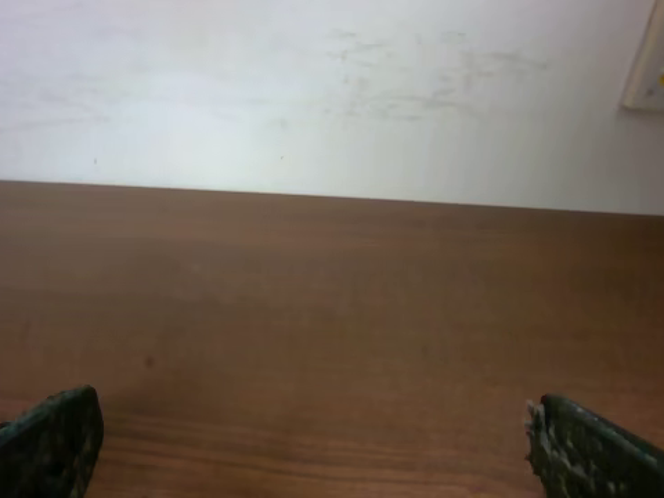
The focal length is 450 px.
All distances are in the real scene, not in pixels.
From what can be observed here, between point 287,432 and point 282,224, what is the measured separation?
0.974 ft

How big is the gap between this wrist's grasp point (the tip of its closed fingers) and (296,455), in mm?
204

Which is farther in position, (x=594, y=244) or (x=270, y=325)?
(x=594, y=244)

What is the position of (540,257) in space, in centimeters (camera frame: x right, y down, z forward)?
(23.2, 1.0, 50.6)

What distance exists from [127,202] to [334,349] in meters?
0.377

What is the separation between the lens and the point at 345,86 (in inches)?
22.05

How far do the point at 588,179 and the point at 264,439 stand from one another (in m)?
0.545

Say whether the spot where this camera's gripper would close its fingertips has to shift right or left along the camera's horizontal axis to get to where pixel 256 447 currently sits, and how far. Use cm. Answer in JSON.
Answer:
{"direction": "left", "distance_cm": 4.5}

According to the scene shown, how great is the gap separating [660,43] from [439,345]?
44.4 cm

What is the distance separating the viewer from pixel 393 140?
59.0 cm

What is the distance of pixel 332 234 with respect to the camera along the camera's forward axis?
53.0cm

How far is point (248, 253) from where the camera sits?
48.3 cm

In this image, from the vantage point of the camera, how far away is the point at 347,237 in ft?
1.721

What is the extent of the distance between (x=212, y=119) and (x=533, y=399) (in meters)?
0.486

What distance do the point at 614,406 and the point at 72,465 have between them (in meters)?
0.354

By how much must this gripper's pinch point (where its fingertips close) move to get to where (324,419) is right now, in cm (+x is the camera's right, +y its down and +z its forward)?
(-0.3, 8.0, 20.6)

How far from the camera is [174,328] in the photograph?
14.70 inches

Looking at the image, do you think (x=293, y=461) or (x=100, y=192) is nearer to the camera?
(x=293, y=461)

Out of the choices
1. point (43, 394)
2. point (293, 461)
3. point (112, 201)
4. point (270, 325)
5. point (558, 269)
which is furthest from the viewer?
point (112, 201)

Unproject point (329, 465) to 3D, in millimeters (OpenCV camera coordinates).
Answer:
(-1, 131, 271)

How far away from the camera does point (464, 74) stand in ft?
1.795

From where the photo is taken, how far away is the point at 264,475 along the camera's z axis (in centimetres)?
26.4

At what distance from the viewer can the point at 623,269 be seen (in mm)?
493

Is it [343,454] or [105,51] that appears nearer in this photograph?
[343,454]

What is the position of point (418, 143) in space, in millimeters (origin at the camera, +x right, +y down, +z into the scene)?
(113, -139, 591)

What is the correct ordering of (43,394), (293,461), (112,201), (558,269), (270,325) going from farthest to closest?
(112,201) → (558,269) → (270,325) → (43,394) → (293,461)

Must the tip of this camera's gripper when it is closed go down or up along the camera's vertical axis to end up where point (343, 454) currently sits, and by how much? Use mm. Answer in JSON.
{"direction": "down", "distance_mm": 93}
